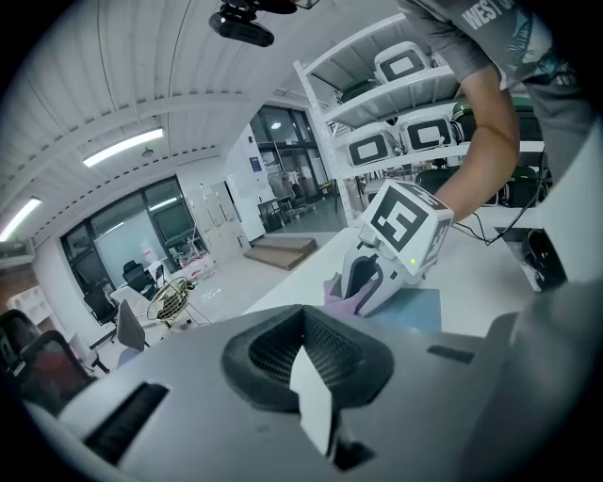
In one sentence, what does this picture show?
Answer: A gripper-mounted camera looks out over a white table in an office-like workshop, where a person's arm is working a white hand-held device with a black-and-white marker on it.
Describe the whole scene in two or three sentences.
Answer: A wide-angle view shows a bright indoor workspace with a white ceiling, strip lights, dark-framed windows and several office chairs. On the right, a person in a grey shirt reaches down with a white device bearing a black-and-white square marker, near purple and blue items on a white table. Behind them, white shelves hold more devices with similar markers, and the camera's own grey and black gripper fills the bottom of the view.
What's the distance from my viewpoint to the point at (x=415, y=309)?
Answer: 0.19 m
